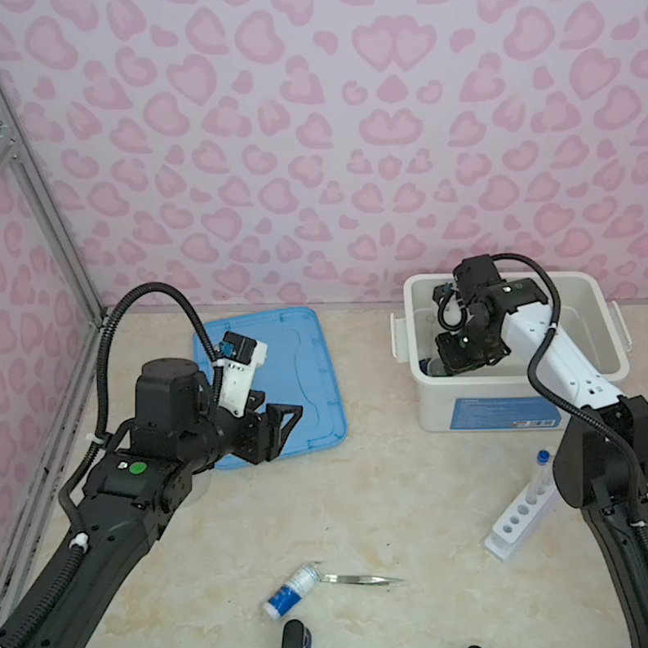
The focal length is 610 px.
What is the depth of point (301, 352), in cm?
114.9
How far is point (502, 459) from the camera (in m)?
1.008
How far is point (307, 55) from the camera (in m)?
0.896
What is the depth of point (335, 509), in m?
0.955
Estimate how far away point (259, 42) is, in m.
0.885
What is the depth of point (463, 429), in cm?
102.7
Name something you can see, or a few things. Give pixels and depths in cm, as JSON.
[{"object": "blue black stapler", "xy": [295, 636], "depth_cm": 78.5}, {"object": "white test tube rack", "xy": [507, 533], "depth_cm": 87.7}]
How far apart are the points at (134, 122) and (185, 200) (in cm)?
15.3
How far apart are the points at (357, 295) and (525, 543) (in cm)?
58.2
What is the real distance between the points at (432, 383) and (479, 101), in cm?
44.5
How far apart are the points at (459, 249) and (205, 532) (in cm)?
68.1
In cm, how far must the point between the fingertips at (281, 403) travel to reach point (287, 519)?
23.5
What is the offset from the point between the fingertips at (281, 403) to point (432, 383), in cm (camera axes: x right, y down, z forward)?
21.3, -2.1, 12.0
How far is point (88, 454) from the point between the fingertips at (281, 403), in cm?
25.3
